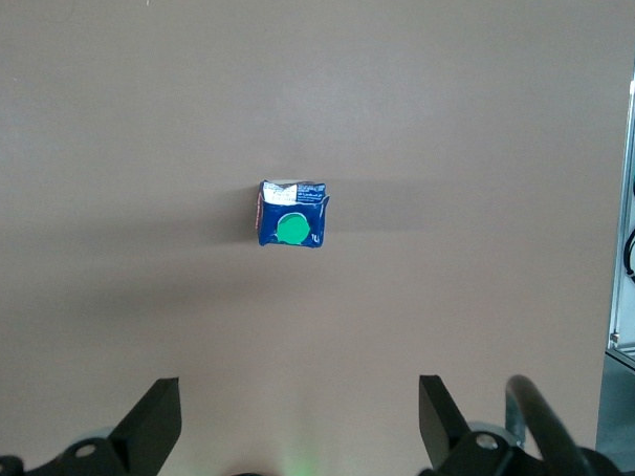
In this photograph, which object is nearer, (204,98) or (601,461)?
(601,461)

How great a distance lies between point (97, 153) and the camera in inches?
22.51

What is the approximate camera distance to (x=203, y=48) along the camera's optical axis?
557 mm

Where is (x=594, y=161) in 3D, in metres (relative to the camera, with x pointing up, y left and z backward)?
(0.125, -0.454, -0.648)

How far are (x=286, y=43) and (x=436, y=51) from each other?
0.22 metres

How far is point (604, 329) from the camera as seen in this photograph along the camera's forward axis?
71.8 centimetres

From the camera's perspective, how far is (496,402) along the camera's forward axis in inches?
28.55

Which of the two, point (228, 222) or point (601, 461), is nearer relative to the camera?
point (601, 461)

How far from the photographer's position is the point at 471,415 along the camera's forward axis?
2.382 ft

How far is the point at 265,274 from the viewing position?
63.2 centimetres

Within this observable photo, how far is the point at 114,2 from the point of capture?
1.755 feet

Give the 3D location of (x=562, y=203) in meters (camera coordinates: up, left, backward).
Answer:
(0.056, -0.405, -0.657)

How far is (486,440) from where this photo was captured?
10.1cm

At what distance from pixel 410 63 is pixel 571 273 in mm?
449

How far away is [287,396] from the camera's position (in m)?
0.68

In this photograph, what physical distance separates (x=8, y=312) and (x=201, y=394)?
0.31 meters

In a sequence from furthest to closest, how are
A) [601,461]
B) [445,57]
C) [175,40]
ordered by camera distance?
[445,57], [175,40], [601,461]

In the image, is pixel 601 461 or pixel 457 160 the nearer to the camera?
pixel 601 461

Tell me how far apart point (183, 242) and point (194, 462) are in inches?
15.07

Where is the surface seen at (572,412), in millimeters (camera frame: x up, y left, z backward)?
(-329, -481, -749)

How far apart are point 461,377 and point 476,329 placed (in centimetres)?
9.2

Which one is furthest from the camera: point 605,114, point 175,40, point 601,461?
point 605,114

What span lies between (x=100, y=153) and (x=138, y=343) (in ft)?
0.95
